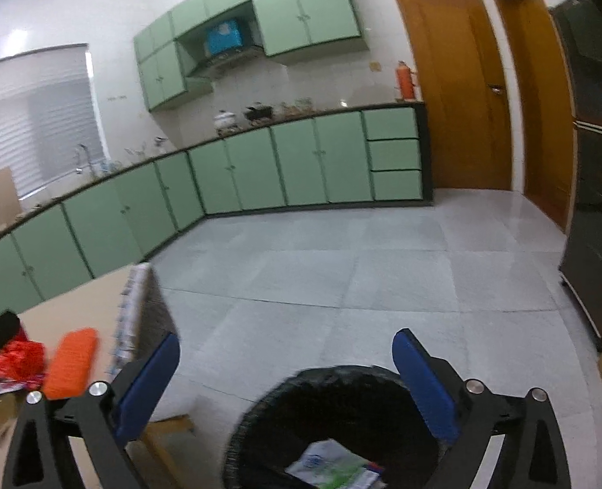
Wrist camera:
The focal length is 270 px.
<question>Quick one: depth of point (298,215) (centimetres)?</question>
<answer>214.0 centimetres</answer>
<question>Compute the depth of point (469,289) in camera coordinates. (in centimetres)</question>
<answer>94.5 centimetres</answer>
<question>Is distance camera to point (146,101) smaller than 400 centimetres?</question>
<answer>Yes</answer>
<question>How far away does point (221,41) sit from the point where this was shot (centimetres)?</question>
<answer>190.5 centimetres</answer>
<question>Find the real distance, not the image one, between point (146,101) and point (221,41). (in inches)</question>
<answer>43.1 inches</answer>
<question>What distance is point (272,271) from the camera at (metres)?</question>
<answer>1.393 metres</answer>
